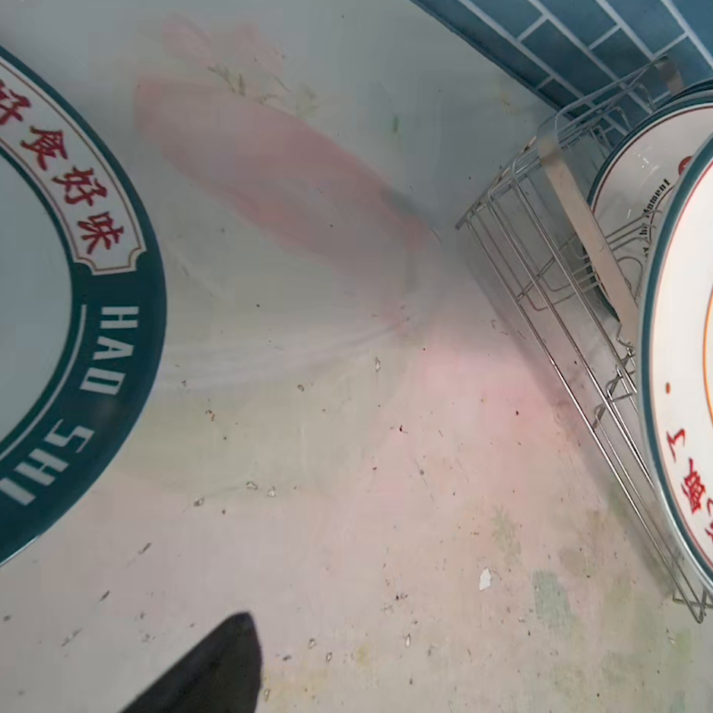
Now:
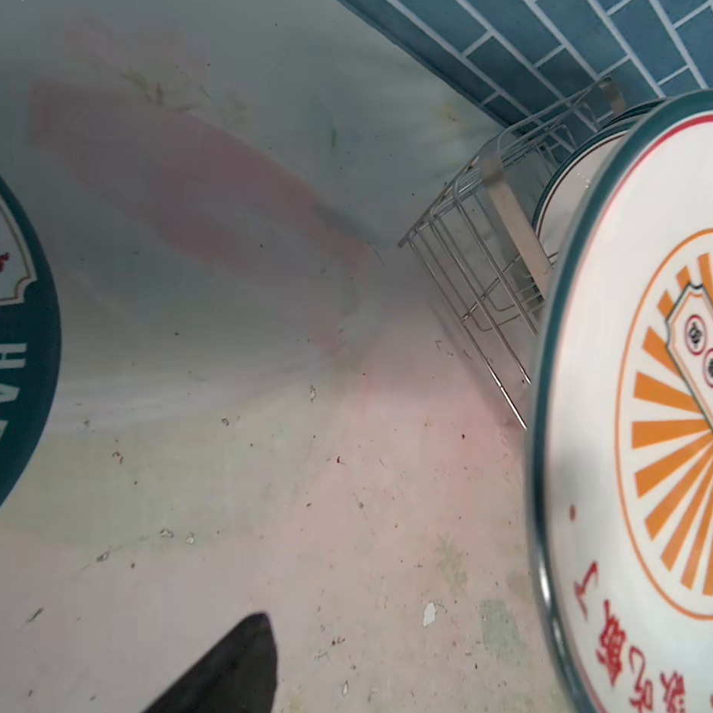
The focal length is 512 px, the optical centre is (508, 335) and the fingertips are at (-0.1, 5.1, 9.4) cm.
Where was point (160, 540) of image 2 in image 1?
[246, 491]
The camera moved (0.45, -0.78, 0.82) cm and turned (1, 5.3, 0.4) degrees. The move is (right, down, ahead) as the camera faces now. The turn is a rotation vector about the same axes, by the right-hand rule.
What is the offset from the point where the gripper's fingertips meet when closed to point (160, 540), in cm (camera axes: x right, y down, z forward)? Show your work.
Same point in image 1: (246, 491)
Lens distortion: small, but non-square pixels can throw off triangulation
Depth by eye ≈ 20.4 cm
Right of the camera ≈ -13.8 cm
Down from the camera ≈ 7.5 cm
Offset = (right, down, depth) - fingertips = (-13.8, 7.5, 20.4) - (-0.1, 5.1, 9.4) = (-13.7, 2.4, 11.0) cm
Between the fingers? no
